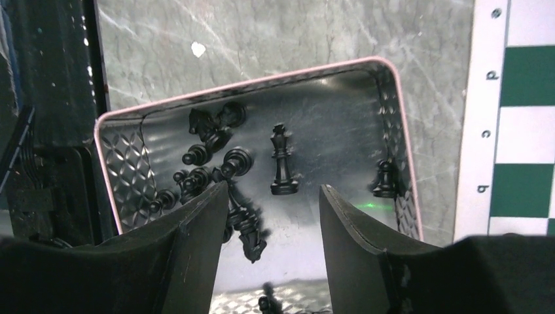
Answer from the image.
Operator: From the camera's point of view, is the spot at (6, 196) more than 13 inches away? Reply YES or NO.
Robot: NO
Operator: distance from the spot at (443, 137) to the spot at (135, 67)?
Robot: approx. 8.8 inches
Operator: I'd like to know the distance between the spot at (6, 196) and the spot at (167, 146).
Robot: approx. 5.6 inches
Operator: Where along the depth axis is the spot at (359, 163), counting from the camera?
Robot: approx. 7.7 inches
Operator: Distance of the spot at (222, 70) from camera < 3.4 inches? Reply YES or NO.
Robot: NO
